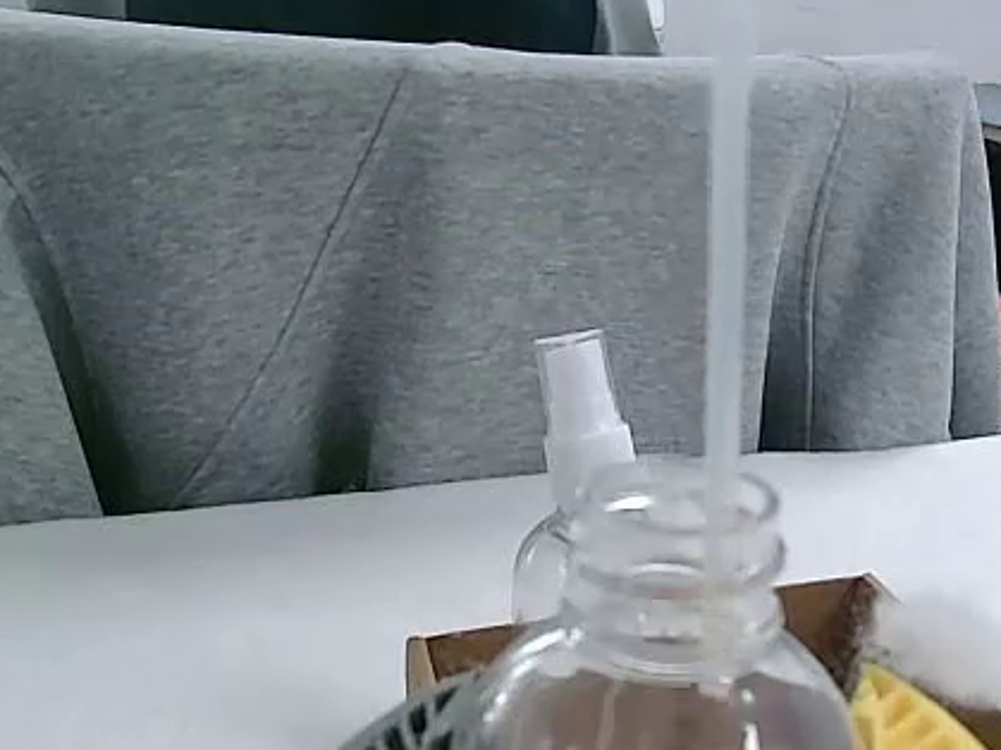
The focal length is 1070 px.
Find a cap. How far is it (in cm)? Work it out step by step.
Position in the image: (584, 426)
Endpoints: (549, 425), (617, 411)
Apparent size = sqrt((617 - 549)^2 + (425 - 411)^2) = 69 px
Physical size: about 1.7 cm
Depth = focal length * physical size / apparent size = 1070 * 1.7 / 69 = 26.4 cm
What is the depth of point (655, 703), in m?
0.106
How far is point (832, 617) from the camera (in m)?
0.353
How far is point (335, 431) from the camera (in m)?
0.496
